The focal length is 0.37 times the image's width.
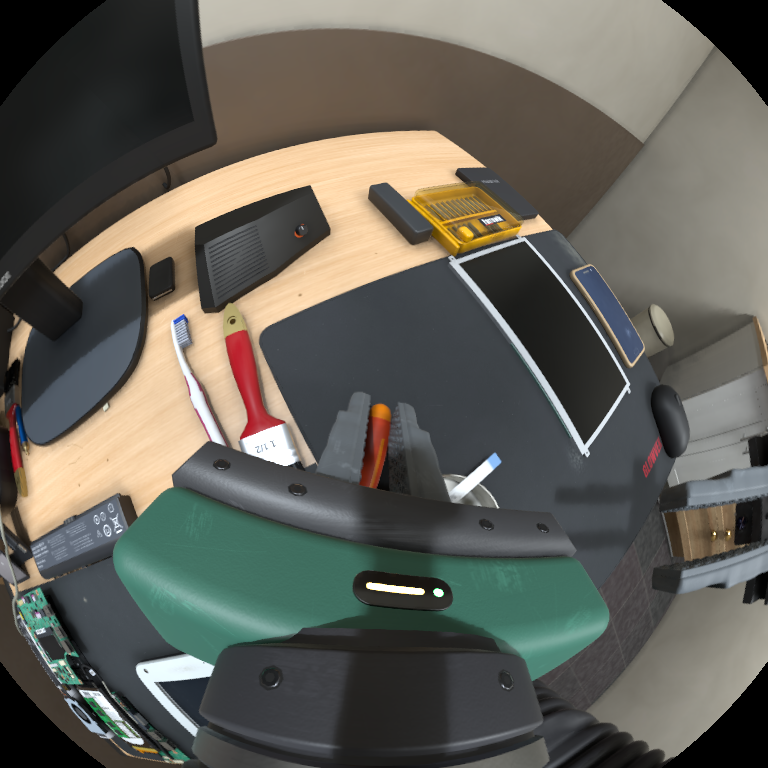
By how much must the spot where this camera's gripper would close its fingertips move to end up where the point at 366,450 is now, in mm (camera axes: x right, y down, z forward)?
(-7, 20, -18)

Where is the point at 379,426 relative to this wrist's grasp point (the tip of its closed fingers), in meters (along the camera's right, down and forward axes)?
(0.000, 0.006, -0.012)

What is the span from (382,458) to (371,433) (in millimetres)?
17

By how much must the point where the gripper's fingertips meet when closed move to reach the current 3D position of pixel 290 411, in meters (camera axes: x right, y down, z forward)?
(-0.067, 0.001, 0.020)

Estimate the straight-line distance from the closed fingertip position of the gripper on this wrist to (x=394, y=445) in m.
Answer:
0.041

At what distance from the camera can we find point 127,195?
0.233 metres

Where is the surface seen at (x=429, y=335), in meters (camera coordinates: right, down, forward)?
(0.039, -0.042, 0.242)

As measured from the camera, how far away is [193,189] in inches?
10.65

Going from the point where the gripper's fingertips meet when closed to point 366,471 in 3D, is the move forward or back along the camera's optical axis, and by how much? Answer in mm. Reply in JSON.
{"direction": "back", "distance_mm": 21}

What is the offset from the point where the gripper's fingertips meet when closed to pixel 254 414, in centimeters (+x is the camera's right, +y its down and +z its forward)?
(-8.9, 0.2, 0.4)

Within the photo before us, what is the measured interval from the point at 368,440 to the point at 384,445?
0.011 m

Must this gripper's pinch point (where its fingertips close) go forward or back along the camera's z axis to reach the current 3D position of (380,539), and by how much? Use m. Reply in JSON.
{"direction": "back", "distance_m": 0.129}

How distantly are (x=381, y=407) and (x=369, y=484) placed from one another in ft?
0.158

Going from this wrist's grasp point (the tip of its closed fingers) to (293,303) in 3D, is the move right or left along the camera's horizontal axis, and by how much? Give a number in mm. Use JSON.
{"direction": "left", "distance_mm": 77}

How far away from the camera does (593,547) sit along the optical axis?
0.666 ft

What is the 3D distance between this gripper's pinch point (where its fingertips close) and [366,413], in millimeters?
36

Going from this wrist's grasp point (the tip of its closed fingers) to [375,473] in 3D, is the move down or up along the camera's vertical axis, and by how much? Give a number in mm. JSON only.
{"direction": "down", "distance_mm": 34}

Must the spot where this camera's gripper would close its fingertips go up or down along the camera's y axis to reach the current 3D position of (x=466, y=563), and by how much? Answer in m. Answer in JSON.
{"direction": "down", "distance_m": 0.019}

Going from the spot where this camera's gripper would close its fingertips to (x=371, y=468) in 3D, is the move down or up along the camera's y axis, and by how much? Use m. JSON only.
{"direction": "down", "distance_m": 0.030}

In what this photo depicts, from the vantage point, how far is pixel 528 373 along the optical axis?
0.813 ft
